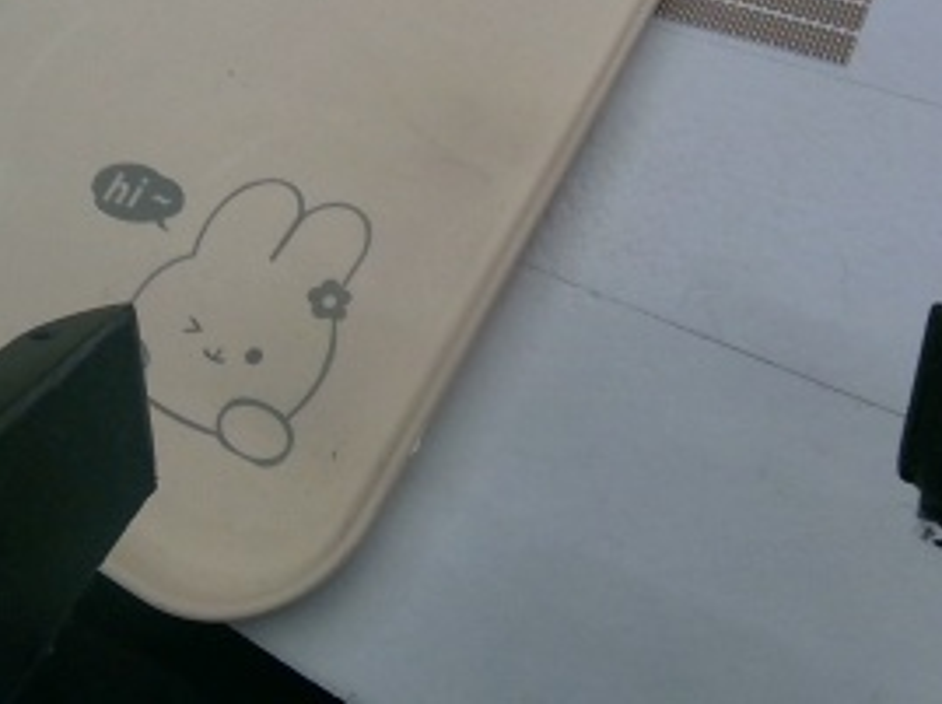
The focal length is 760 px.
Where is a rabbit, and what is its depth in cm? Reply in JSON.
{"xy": [239, 302], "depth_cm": 20.3}
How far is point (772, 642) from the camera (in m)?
0.155
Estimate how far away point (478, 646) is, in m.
0.159
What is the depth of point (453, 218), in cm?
20.7
